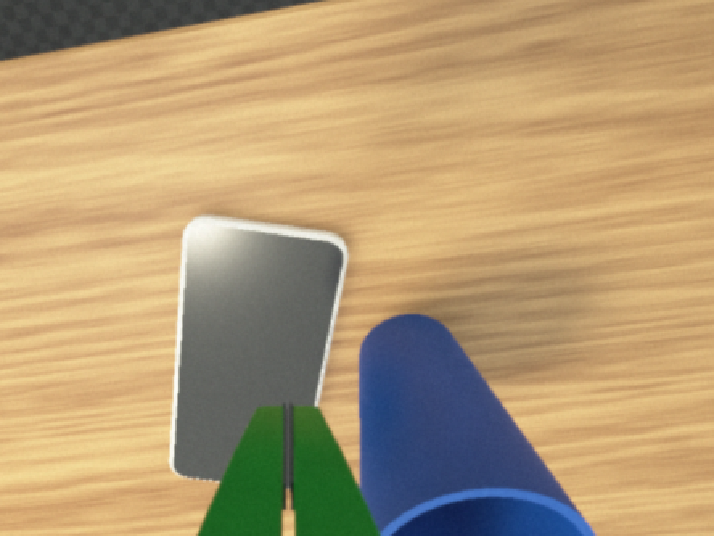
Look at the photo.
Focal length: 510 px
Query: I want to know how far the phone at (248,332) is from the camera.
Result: about 236 mm
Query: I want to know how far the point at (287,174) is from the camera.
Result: about 216 mm
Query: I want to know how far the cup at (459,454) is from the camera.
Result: about 154 mm
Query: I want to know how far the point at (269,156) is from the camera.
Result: about 212 mm
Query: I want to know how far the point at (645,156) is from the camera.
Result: about 229 mm
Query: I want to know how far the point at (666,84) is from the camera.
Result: about 218 mm
